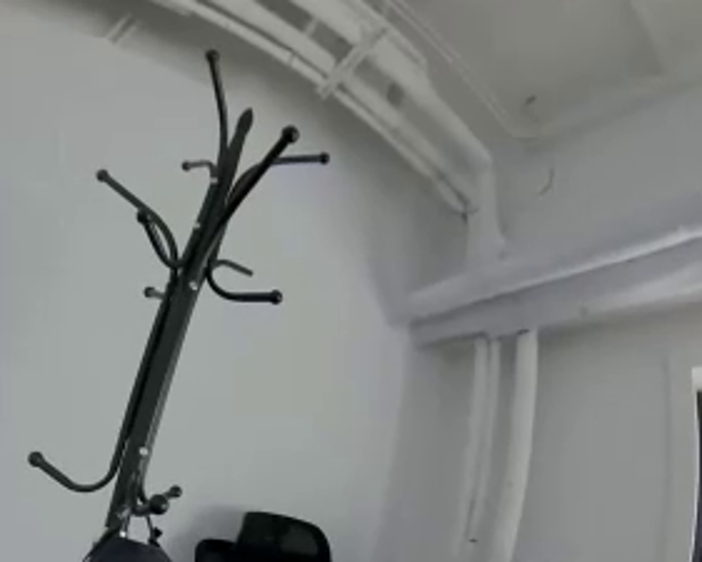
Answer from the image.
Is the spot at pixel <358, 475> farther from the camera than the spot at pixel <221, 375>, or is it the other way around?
Probably the spot at pixel <358, 475>.
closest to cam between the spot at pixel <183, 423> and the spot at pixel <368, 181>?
The spot at pixel <183, 423> is in front.
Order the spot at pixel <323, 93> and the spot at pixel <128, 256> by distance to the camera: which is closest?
The spot at pixel <128, 256> sits closer.
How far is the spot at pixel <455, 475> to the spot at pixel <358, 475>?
I'd say 1.6 feet.
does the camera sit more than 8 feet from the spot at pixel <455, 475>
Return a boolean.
false
